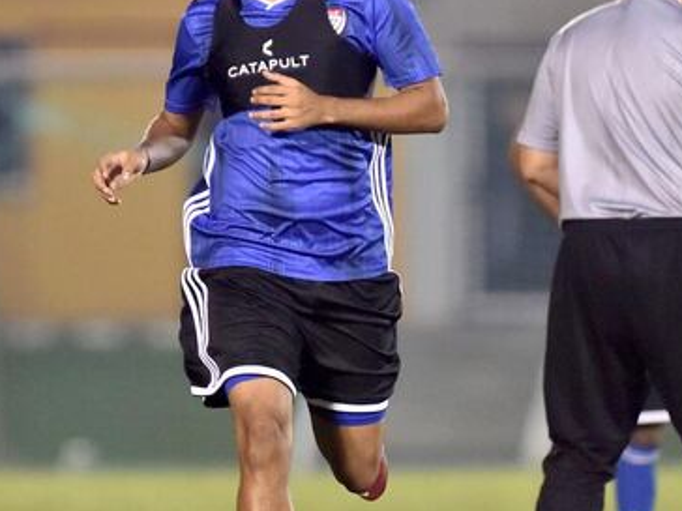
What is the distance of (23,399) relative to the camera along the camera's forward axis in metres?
42.3

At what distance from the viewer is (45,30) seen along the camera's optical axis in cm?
7052

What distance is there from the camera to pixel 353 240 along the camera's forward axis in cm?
1540

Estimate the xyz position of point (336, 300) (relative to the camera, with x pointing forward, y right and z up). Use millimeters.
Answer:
(15353, -12, -119)

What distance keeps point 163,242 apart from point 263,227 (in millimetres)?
32830

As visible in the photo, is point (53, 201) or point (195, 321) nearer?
point (195, 321)

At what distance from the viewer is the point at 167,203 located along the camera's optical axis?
48578mm

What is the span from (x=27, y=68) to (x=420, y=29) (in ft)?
89.8

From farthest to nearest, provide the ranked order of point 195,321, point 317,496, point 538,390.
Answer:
1. point 538,390
2. point 317,496
3. point 195,321

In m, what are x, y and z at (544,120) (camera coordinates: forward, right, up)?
(16.10, 0.57, 0.38)

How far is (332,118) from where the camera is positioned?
1477cm

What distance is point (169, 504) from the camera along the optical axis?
33.1 metres

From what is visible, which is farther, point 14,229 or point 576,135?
point 14,229

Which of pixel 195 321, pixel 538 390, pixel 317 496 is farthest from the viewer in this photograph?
pixel 538 390

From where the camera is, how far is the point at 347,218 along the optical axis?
1538 cm

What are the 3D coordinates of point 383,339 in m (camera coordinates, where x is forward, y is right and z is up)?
(15.69, 0.11, -0.23)

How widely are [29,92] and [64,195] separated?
0.83 meters

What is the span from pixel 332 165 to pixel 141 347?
3529 centimetres

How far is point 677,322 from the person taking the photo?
51.0ft

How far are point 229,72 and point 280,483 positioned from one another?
1.33 m

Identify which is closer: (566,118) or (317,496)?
(566,118)

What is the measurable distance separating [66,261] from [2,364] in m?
2.42

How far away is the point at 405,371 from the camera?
134 feet
